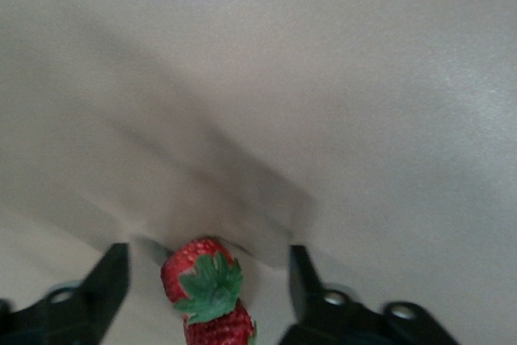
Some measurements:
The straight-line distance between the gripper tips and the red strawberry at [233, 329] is 1.2 inches.
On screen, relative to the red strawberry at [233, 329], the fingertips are higher.
